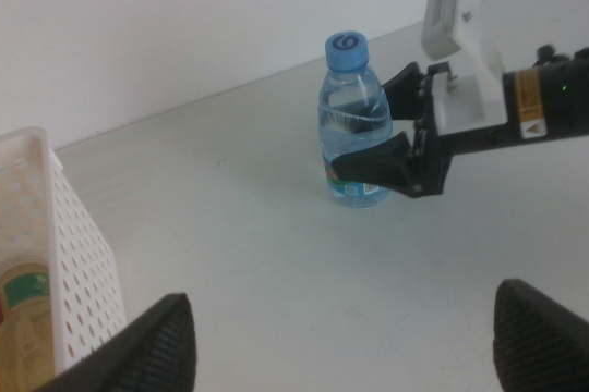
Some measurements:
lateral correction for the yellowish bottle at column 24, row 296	24.0 centimetres to the left.
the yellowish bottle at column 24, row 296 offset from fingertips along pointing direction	22.7 centimetres.
